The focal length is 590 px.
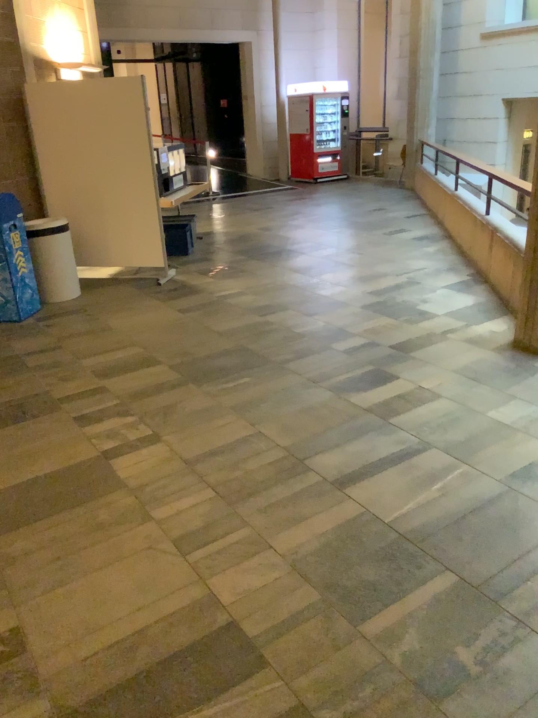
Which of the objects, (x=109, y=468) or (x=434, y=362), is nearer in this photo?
(x=109, y=468)

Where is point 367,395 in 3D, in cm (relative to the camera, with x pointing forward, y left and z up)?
(350, -58, -26)

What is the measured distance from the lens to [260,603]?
6.79 ft

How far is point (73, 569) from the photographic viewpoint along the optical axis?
7.43ft

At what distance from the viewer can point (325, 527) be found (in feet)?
7.97

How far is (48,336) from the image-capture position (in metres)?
4.78

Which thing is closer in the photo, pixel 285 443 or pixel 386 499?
pixel 386 499

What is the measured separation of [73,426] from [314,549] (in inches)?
65.8

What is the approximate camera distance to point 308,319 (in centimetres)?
480

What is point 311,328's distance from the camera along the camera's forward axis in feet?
15.2

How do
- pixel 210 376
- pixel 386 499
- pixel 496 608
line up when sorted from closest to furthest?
pixel 496 608
pixel 386 499
pixel 210 376

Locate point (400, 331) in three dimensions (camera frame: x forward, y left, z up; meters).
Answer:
(4.45, -0.99, 0.15)

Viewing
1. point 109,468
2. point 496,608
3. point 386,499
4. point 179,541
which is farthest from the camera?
point 109,468

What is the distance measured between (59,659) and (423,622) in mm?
1182

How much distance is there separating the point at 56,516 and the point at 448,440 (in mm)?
1895

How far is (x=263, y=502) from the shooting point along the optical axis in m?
2.62

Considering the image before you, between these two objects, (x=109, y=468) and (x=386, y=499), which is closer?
(x=386, y=499)

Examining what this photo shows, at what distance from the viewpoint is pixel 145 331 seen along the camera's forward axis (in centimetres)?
476

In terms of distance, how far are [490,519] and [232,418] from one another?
147cm

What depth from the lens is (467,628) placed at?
1926 mm

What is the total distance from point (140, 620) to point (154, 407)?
5.27 feet

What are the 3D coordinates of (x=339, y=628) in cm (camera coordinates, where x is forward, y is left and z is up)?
(195, -23, -91)

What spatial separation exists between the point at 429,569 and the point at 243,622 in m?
0.70
